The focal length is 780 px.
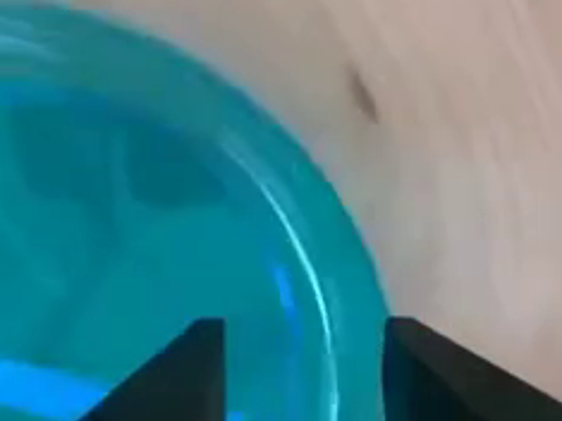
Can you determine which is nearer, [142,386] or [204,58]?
[142,386]

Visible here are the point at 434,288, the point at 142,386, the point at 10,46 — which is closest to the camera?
the point at 142,386

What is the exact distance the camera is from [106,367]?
16.1cm

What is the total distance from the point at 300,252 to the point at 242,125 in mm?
28

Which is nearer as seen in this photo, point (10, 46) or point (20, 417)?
point (10, 46)

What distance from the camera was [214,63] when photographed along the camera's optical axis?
5.58 inches

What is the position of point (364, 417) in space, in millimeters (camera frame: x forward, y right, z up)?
(168, 18, -45)

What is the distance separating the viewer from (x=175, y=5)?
13.8 centimetres

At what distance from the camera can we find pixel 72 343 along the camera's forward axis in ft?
0.519

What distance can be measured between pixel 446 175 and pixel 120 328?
0.072m

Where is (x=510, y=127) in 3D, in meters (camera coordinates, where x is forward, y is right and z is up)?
(0.149, 0.043, 0.015)

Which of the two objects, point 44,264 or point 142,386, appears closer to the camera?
point 142,386

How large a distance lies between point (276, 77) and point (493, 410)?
3.23 inches

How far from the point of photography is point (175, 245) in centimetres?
15.2

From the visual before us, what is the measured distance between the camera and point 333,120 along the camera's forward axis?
14.7cm

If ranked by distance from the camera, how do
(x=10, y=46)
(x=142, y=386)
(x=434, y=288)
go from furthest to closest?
1. (x=434, y=288)
2. (x=10, y=46)
3. (x=142, y=386)

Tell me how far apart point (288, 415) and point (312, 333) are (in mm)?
20

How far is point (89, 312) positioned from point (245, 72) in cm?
5.8

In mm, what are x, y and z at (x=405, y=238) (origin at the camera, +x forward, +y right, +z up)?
(155, 24, -5)

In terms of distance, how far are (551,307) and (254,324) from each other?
60mm

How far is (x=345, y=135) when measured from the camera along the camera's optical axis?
148 mm

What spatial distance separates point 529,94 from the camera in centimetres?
14.7

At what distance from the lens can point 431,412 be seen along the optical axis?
0.286 feet
